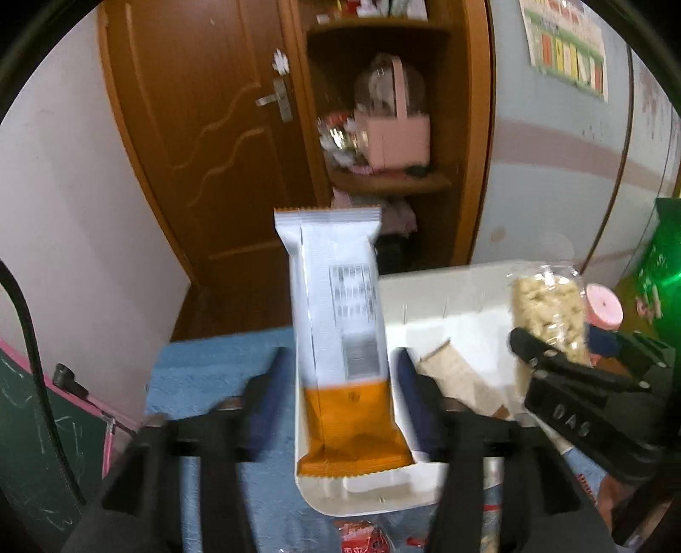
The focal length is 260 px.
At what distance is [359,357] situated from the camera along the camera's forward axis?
0.329 feet

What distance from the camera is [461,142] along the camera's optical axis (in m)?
0.467

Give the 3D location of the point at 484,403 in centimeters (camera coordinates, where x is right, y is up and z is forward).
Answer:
(16.9, -13.2, 24.8)

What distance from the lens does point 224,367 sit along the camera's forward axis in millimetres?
342

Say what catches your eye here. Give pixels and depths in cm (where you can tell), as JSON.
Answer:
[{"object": "red wrapper", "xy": [362, 538]}, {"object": "pink box", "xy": [398, 136], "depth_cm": 58.3}, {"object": "blue cloth", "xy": [212, 370], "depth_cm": 34.0}, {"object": "brown wooden door", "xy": [204, 127], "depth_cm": 86.6}, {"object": "tan packet", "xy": [460, 378], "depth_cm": 27.8}, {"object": "white plastic bin", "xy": [370, 493], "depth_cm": 21.1}]

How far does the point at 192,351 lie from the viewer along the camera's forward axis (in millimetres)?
366

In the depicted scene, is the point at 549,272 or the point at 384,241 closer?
the point at 549,272

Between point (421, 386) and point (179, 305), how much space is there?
149.9 cm

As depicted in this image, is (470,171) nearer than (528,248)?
Yes

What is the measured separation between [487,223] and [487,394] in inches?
20.75

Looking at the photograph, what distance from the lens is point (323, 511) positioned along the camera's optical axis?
6.15 inches

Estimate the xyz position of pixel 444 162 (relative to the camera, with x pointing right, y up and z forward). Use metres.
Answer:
(0.272, 0.323, 0.574)

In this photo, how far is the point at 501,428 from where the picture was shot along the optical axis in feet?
0.217

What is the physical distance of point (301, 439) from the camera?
194 millimetres

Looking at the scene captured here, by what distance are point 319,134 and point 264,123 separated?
26.5 cm

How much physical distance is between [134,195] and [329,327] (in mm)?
1355

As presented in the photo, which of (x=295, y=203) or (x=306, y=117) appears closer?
(x=306, y=117)

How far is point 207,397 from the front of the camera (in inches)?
12.21
